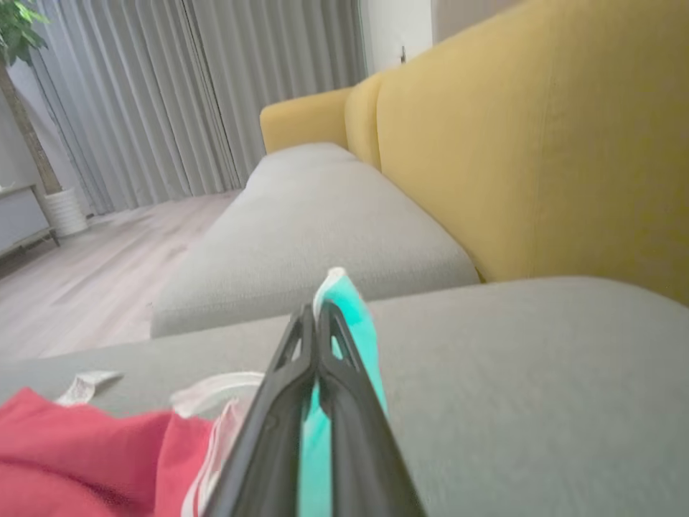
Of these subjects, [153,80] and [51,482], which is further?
[153,80]

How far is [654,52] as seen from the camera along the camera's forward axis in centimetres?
42.4

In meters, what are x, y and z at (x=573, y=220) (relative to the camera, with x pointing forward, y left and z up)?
(0.496, -0.303, 0.049)

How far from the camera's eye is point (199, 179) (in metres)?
3.493

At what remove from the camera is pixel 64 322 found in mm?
1312

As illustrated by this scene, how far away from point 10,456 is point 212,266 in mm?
474

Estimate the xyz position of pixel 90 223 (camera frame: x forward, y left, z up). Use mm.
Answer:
(3153, 2393, 336)

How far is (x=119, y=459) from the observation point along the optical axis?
0.170 meters

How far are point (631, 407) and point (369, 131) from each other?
1.540 metres

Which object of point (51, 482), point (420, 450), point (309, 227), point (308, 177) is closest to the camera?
point (51, 482)

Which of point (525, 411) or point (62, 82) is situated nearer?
point (525, 411)

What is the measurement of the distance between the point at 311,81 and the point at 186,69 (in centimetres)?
111.0

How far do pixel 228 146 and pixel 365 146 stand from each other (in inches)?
85.69

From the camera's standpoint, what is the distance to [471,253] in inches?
26.18

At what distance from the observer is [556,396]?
0.242m

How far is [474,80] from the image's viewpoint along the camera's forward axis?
59.1 cm

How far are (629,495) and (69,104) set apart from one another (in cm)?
419.8

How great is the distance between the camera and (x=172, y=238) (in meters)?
2.204

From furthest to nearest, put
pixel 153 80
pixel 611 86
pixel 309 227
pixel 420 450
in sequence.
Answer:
1. pixel 153 80
2. pixel 309 227
3. pixel 611 86
4. pixel 420 450

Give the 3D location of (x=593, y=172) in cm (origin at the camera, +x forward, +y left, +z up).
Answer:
(47.2, -30.9, 10.6)

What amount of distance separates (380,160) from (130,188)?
2983mm

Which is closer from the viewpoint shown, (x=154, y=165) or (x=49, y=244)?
(x=49, y=244)

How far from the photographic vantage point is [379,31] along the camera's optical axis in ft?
8.279
